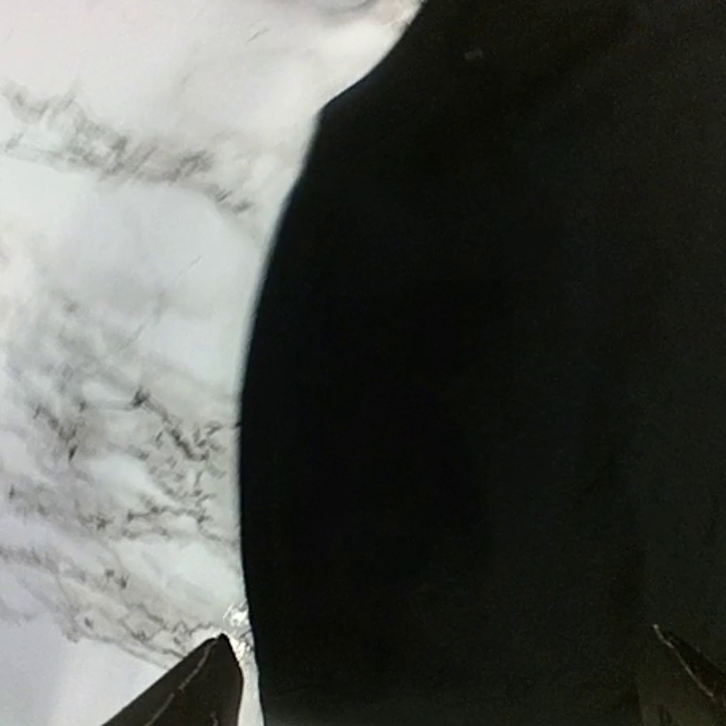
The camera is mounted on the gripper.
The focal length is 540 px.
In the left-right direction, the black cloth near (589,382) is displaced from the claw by 57 millimeters right.
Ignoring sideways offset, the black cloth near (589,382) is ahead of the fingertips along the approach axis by 119 millimeters.
